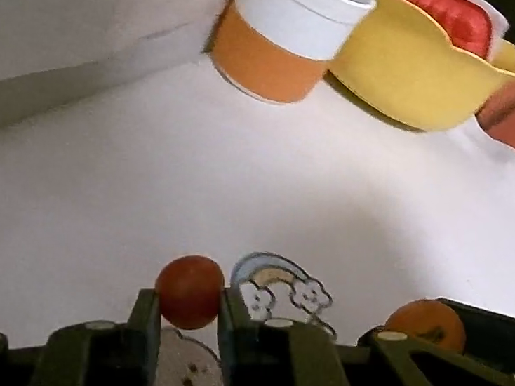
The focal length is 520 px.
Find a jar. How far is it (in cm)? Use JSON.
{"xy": [289, 27], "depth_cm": 30.9}
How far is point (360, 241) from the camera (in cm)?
28.3
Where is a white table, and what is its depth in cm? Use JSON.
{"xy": [57, 196], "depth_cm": 21.8}
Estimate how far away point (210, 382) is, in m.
0.183
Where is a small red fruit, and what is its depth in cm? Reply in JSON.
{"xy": [191, 290], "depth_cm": 15.7}
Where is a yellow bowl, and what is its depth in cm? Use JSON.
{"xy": [415, 76], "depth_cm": 35.5}
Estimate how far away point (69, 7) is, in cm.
20.1
